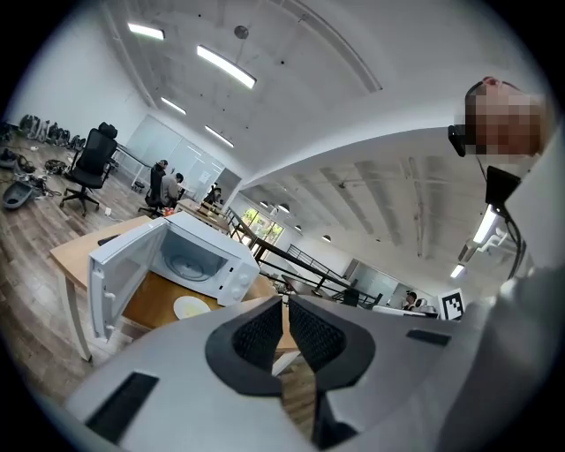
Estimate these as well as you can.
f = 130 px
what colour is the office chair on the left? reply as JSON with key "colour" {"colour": "black"}
Tell me the distance between the camera and the microwave seen at (199, 260). (Unit: feet) A rough figure will do. 2 feet.
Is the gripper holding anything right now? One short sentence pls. No, there's nothing between the gripper's jaws.
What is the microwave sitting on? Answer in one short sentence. The microwave is on a wooden-topped table.
